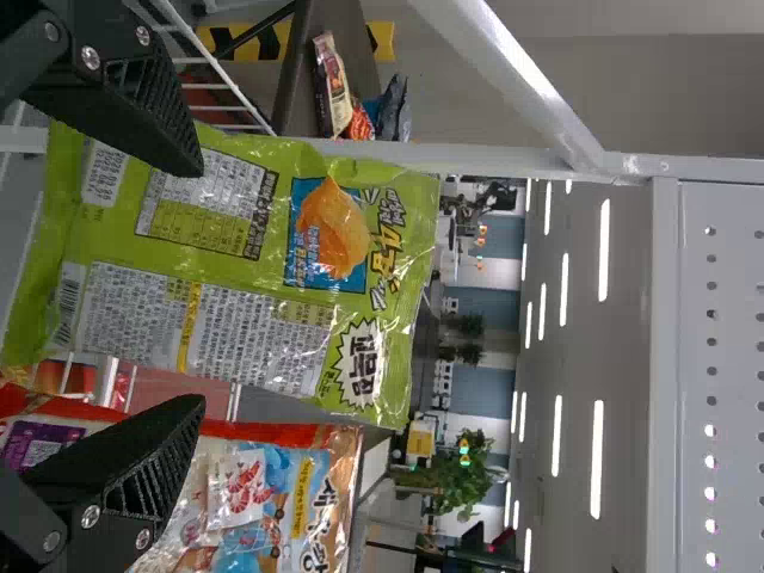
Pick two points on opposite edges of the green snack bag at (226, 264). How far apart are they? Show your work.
True size ≈ 19.1 cm
Edges: (67, 238), (419, 296)
Size in the image = sqrt((419 - 67)^2 + (296 - 238)^2) = 357 px
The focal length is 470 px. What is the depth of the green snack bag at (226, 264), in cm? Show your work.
Distance = focal length * true size / size in the image = 470 * 19.1 / 357 = 25.1 cm
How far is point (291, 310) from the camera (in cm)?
24.6
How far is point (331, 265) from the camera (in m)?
0.250
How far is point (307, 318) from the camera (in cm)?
24.8
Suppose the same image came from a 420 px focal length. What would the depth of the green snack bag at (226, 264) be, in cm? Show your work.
Distance = focal length * true size / size in the image = 420 * 19.1 / 357 = 22.5 cm
